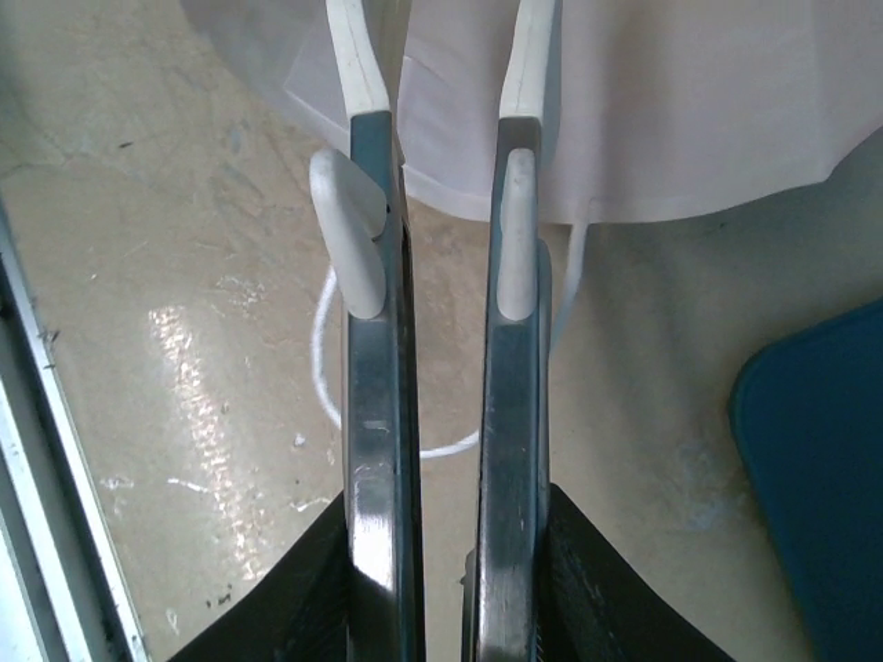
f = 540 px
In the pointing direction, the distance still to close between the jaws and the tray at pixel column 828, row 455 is 125 mm.
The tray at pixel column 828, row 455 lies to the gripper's right.
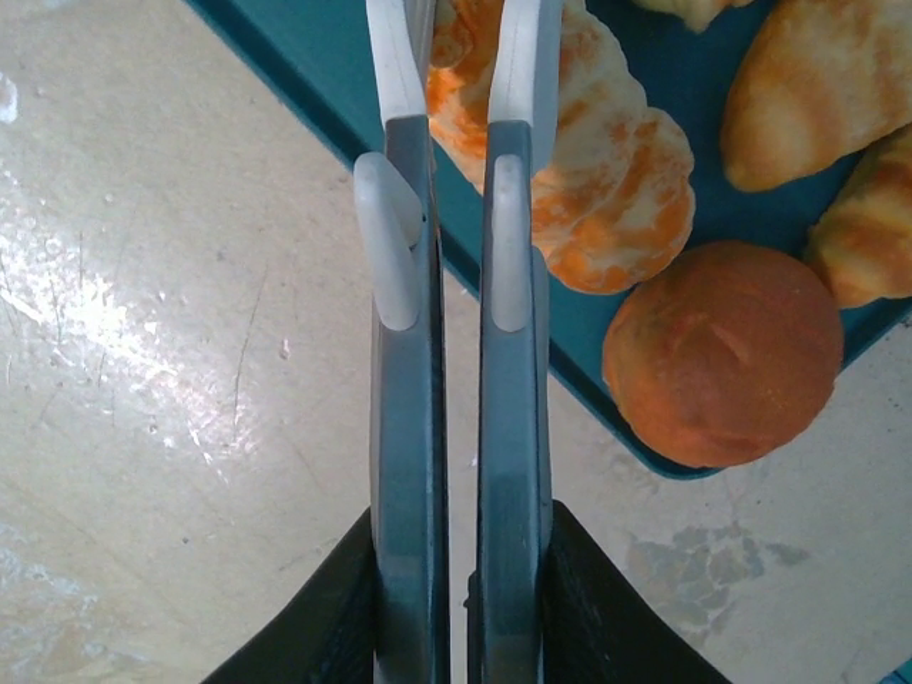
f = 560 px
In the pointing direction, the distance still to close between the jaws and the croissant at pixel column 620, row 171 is 86 mm.
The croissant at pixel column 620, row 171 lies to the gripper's right.
